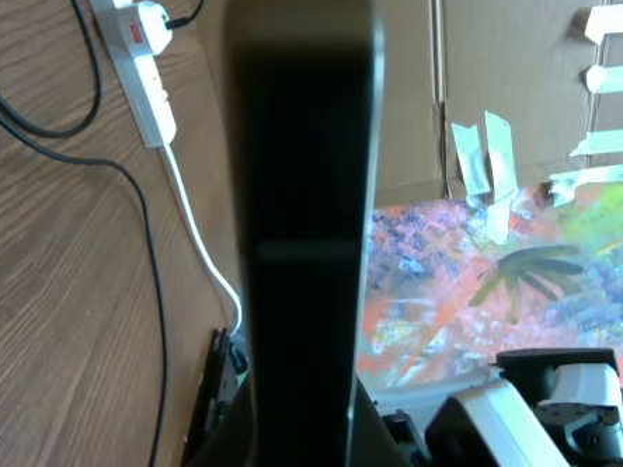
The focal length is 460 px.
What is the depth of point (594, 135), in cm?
96.8
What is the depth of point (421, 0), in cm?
83.3
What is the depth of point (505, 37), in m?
0.863
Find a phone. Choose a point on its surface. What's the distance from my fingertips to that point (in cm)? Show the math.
Where the fingertips would meet: at (305, 376), depth ≈ 9.5 cm
Phone: at (303, 215), depth ≈ 5.0 cm
Forward = object depth − fingertip depth = 5.0 − 9.5 = -4.5 cm
Right of the fingertips ≈ 0.0 cm
Down from the fingertips ≈ -3.4 cm
Distance = √(forward² + right² + down²) = √((-4.5)² + 0.0² + (-3.4)²) = 5.6 cm
